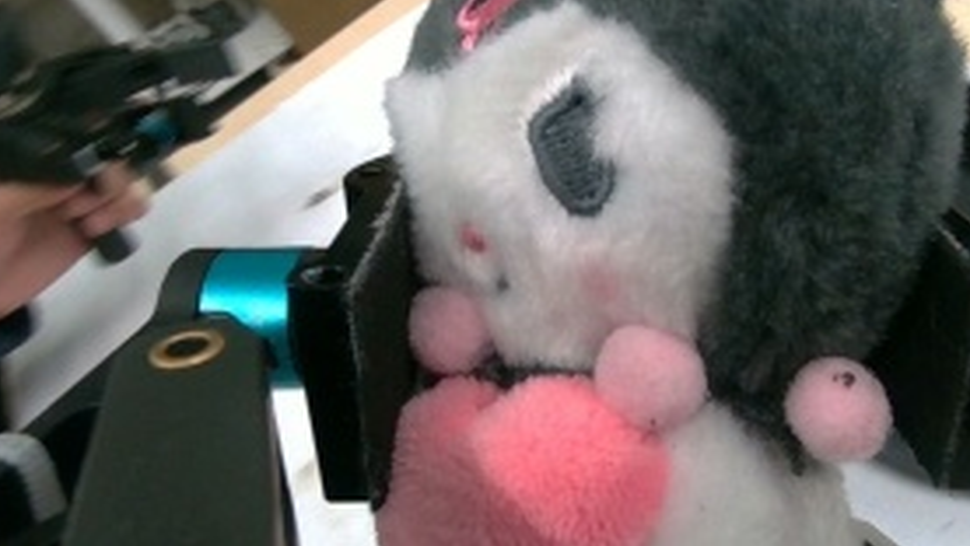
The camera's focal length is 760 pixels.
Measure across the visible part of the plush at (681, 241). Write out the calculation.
Actual size ≈ 5.9 cm
Edges: (411, 207), (914, 271)
Apparent size = √((914 - 411)² + (271 - 207)²) = 507 px
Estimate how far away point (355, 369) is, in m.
0.08
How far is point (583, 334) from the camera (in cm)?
8.4
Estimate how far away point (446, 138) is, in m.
0.09
